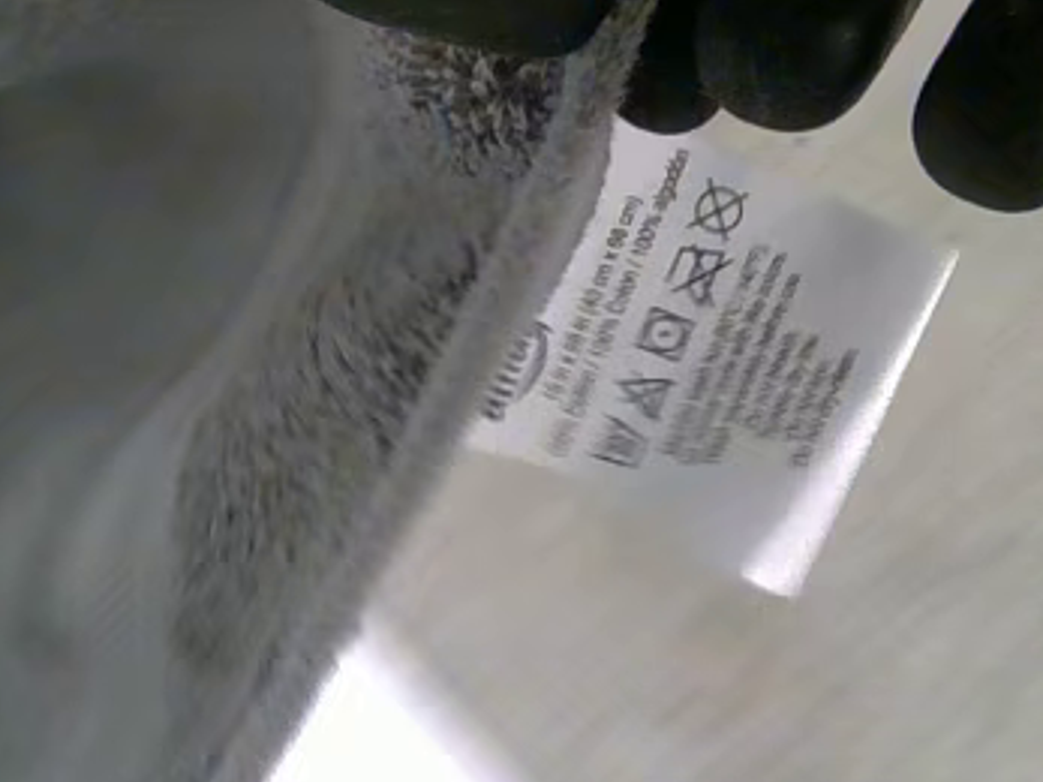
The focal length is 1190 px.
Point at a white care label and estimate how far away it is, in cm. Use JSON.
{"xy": [719, 362], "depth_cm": 61.8}
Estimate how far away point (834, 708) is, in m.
0.601
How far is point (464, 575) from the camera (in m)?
0.646
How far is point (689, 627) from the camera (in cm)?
61.8
